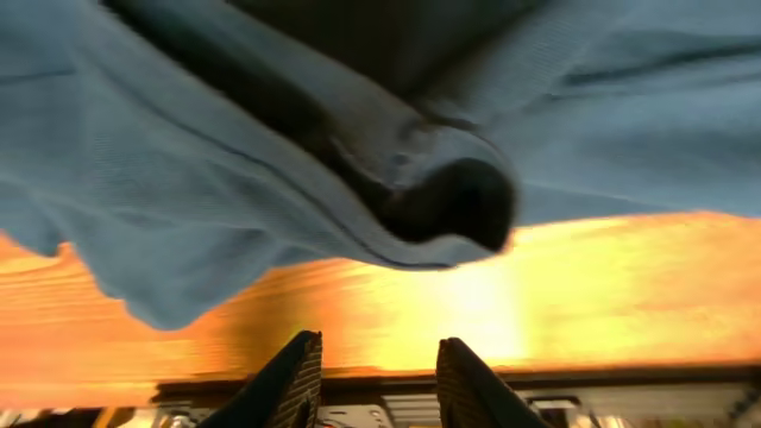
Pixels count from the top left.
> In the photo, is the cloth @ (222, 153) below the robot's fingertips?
no
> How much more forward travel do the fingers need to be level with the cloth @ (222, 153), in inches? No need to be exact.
2 in
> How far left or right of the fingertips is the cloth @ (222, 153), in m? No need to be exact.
left: 0.05 m
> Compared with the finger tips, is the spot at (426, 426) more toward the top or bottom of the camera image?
bottom
